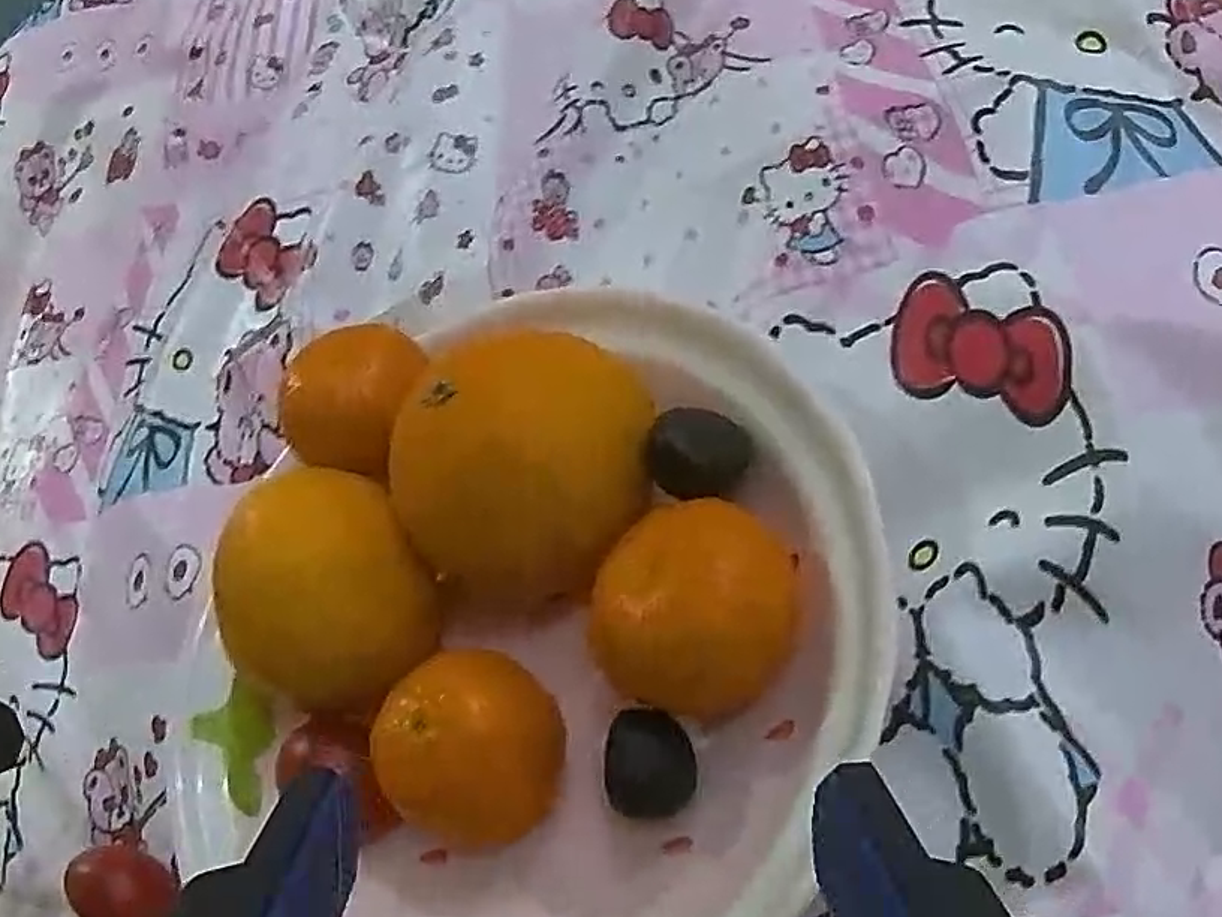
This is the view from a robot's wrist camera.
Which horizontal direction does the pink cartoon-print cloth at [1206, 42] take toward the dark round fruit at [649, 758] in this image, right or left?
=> left
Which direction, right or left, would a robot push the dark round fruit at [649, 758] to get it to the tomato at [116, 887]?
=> left
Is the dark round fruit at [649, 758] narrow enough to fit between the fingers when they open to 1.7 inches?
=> Yep.
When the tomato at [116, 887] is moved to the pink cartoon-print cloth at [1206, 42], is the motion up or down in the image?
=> up
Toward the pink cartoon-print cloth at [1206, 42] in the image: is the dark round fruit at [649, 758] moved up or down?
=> up
